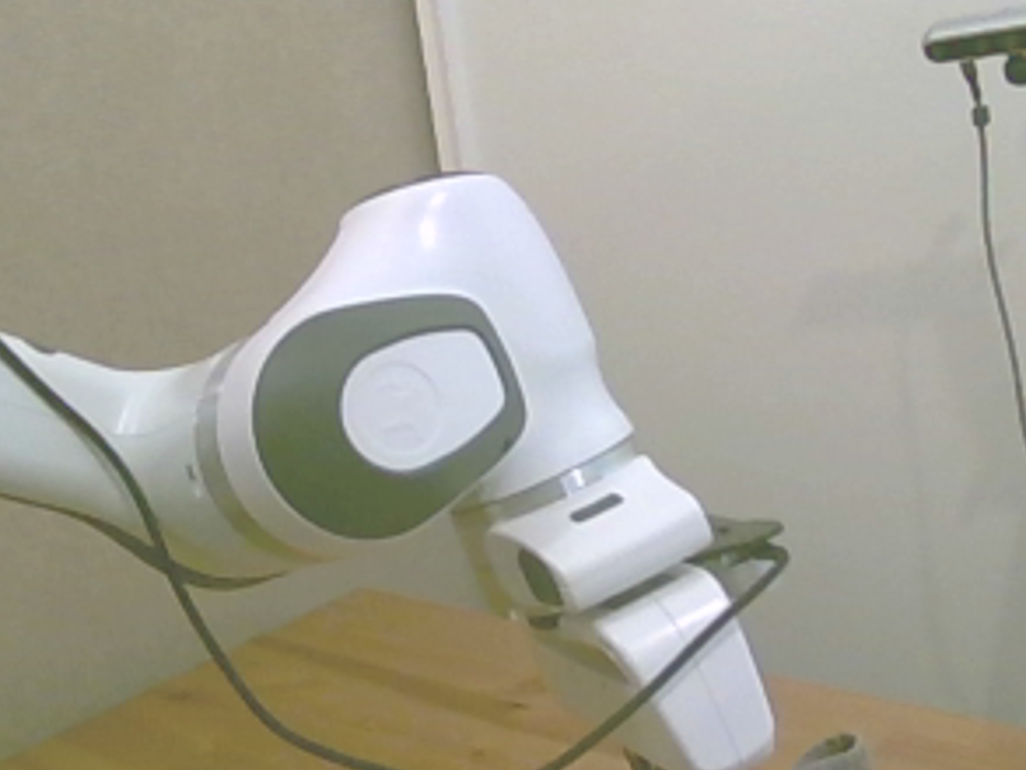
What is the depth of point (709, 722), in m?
0.511
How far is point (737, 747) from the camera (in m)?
0.514
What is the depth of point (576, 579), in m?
0.514
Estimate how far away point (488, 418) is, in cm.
51.7
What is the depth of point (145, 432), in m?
0.563
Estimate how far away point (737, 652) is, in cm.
51.7
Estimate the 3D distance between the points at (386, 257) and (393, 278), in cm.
1.0
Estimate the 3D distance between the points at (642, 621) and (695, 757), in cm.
5.3
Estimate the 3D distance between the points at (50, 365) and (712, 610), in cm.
27.6
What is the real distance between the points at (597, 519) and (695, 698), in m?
0.078
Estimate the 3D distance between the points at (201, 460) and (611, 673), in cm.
18.4
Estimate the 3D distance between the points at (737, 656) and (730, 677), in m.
0.008
